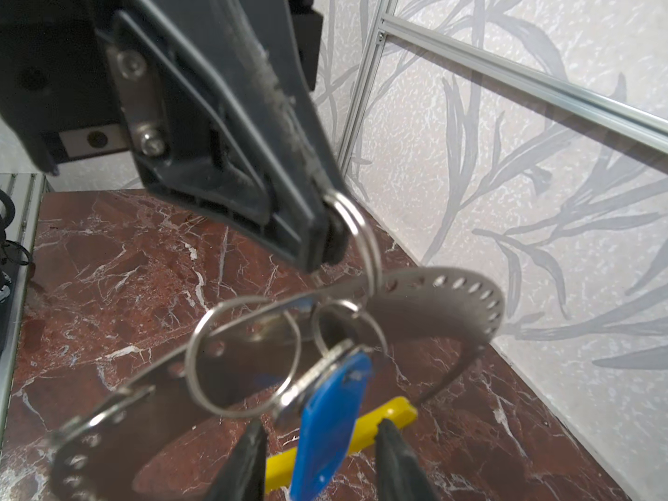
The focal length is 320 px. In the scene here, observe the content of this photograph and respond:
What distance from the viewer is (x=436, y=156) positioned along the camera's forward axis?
720 mm

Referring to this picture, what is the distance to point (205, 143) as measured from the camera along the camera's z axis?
3.76 inches

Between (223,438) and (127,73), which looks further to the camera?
(223,438)

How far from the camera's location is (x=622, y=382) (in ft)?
1.631

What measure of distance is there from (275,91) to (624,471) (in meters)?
0.716

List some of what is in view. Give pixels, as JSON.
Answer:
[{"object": "small ring", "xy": [360, 233]}, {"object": "blue key", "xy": [346, 382]}, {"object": "keyring", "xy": [286, 402]}]

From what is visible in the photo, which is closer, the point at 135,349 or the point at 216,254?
the point at 135,349

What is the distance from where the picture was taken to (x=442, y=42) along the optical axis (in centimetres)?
64.0

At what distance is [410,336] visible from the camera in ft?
0.293

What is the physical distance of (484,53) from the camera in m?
0.572

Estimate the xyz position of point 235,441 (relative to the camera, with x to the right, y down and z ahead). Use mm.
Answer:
(-119, 215, 373)

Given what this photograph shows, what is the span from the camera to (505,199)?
1.995 ft

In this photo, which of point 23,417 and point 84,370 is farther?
point 84,370

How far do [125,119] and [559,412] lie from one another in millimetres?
719

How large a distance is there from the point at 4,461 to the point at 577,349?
768 millimetres

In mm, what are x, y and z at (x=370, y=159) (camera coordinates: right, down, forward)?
(99, -238, 897)

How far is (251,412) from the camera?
251 millimetres

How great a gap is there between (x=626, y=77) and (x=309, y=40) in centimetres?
54.7
